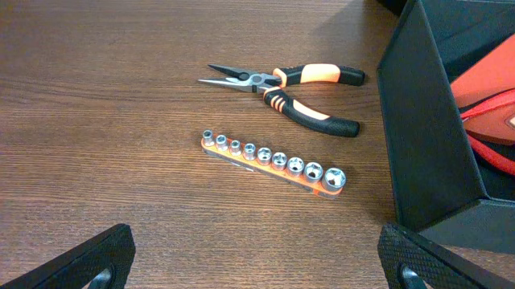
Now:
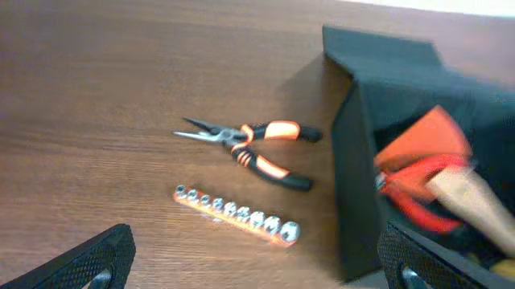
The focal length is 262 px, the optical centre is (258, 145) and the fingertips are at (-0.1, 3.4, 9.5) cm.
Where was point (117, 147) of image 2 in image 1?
[140, 98]
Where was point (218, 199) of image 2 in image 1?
[250, 144]
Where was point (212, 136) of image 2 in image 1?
[241, 82]
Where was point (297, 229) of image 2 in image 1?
[342, 178]
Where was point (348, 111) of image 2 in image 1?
[401, 42]
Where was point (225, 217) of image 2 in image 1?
[259, 164]
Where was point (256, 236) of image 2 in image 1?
[295, 184]
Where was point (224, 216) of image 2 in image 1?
[257, 163]
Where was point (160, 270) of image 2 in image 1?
[188, 220]
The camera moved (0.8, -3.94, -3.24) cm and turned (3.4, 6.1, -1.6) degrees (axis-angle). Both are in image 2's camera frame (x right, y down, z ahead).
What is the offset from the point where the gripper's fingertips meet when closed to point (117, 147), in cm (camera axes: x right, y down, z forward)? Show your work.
Match in image 1: (140, 98)
Lens distortion: small
Corrected for the turn = (140, 98) rotated by (-3.4, -6.1, 1.6) degrees = (107, 108)
Parallax in y = 108 - 147 = -39 px
Pixels from centre = 108 - 145 = -37 px
Depth = (focal length · move down - pixels from centre · move ahead) / parallax = (262 · (-3.94) - (-37) · (-3.24)) / (-39) = (-1032.28 - 119.88) / (-39) = -1152.16 / (-39) = 29.5 cm
Right of the camera = (x - centre x) · depth / focal length = (117 - 258) · 29.5 / 262 = -15.9 cm
Down from the camera = (y - centre y) · depth / focal length = (147 - 145) · 29.5 / 262 = 0.2 cm
From the fingertips = (right, down, depth) - fingertips = (-15.9, 0.2, 29.5) - (-0.1, 3.4, 9.5) = (-15.8, -3.2, 20.0) cm
Is that point where the fingertips would close? no
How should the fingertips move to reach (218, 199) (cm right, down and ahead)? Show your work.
Match in image 1: (250, 144)
Lens distortion: small
Corrected for the turn = (250, 144) rotated by (-3.4, -6.1, 1.6) degrees = (222, 159)
Parallax in y = 159 - 199 = -40 px
Pixels from centre = 159 - 145 = 14 px
Depth = (focal length · move down - pixels from centre · move ahead) / parallax = (262 · (-3.94) - 14 · (-3.24)) / (-40) = (-1032.28 - (-45.36)) / (-40) = -986.92 / (-40) = 24.7 cm
Right of the camera = (x - centre x) · depth / focal length = (218 - 258) · 24.7 / 262 = -3.8 cm
Down from the camera = (y - centre y) · depth / focal length = (199 - 145) · 24.7 / 262 = 5.1 cm
From the fingertips = (right, down, depth) - fingertips = (-3.8, 5.1, 24.7) - (-0.1, 3.4, 9.5) = (-3.7, 1.7, 15.2) cm
Is that point where the fingertips would close? no
